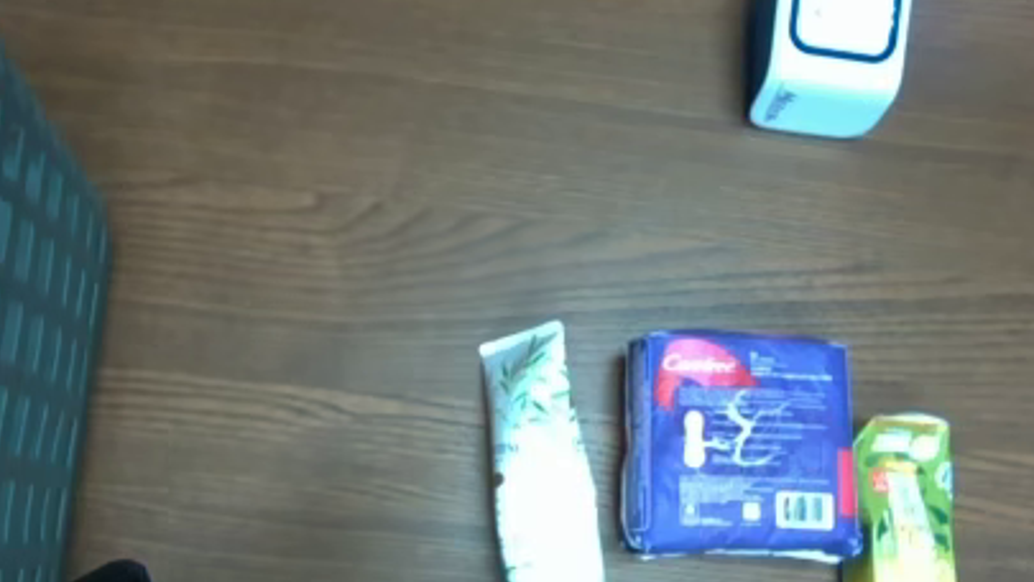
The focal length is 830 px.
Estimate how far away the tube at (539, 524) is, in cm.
44.9
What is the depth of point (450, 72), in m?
0.55
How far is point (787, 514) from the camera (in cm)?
45.4
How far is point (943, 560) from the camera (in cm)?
47.9
